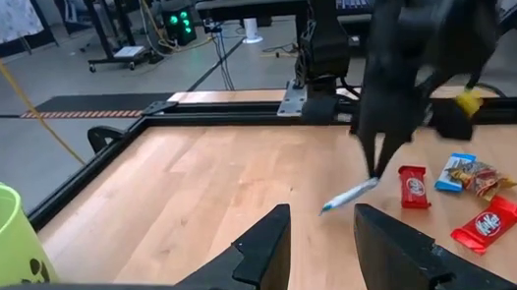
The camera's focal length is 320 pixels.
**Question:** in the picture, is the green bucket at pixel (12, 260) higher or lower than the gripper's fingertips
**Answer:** Lower.

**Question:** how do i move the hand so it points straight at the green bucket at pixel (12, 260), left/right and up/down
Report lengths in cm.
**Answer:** Left: 26 cm / down: 12 cm.

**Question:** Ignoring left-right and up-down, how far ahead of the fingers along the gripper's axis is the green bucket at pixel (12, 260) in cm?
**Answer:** 14 cm.

